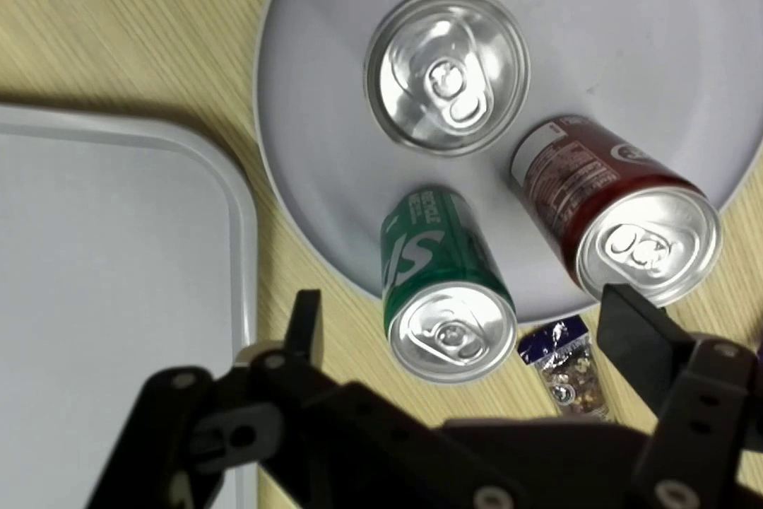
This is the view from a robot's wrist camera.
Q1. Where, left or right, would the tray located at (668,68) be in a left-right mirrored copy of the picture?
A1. left

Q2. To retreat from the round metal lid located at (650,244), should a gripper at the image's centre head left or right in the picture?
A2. left

